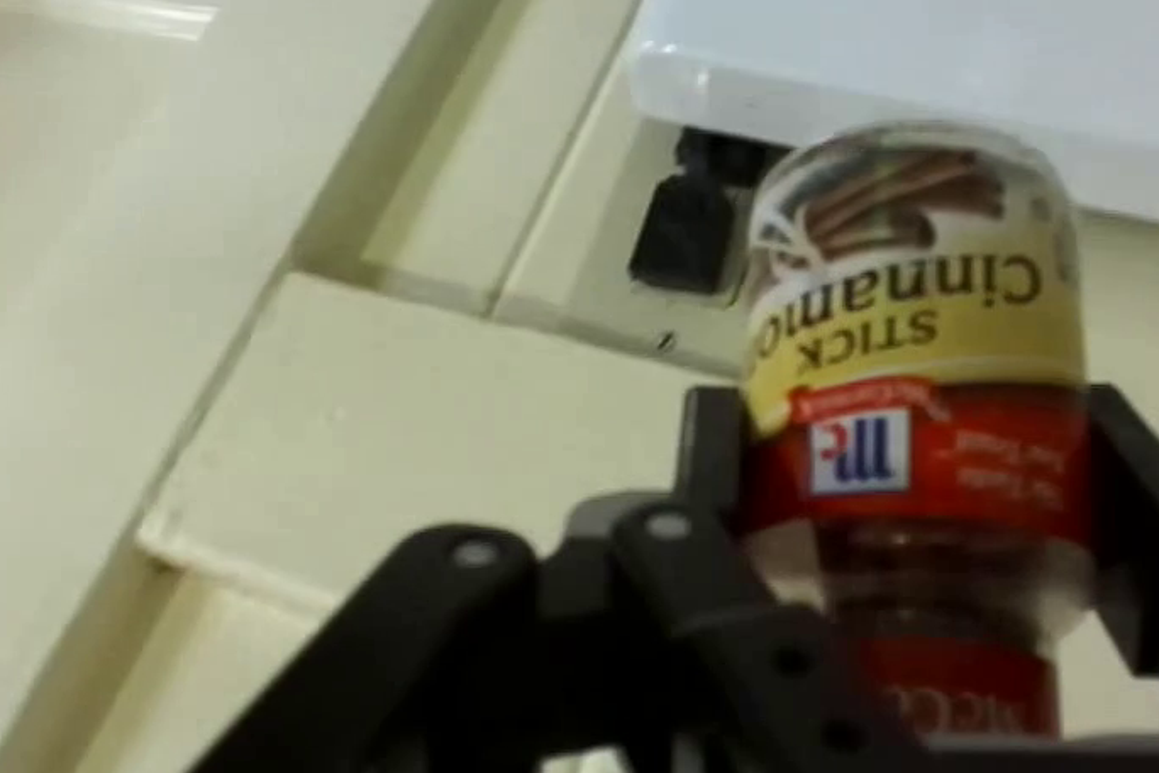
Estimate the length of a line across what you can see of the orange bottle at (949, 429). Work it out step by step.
True size ~ 3.9 cm
Edge pixels: (749, 429), (1086, 429)
Size in pixels = 1086 - 749 = 337 px
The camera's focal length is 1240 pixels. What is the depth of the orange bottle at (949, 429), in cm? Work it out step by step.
Distance from the camera = focal length * true size / size in pixels = 1240 * 3.9 / 337 = 14.4 cm
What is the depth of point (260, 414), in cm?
38.9
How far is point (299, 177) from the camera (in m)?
0.432
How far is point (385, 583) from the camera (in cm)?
11.2
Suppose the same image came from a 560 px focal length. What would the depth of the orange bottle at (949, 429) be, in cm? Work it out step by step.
Distance from the camera = focal length * true size / size in pixels = 560 * 3.9 / 337 = 6.5 cm
